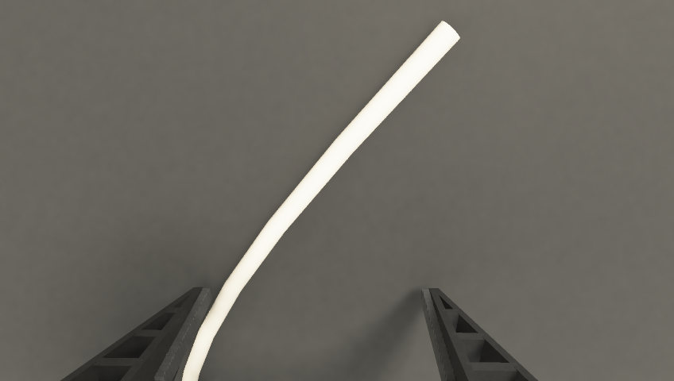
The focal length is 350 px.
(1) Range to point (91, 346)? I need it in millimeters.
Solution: 113 mm
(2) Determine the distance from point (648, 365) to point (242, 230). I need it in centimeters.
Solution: 14.0 cm
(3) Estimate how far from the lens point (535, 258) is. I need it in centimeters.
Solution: 9.7 cm
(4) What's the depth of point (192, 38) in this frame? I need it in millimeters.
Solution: 73 mm
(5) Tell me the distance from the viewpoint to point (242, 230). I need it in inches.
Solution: 3.7 in
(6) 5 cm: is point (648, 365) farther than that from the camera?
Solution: yep
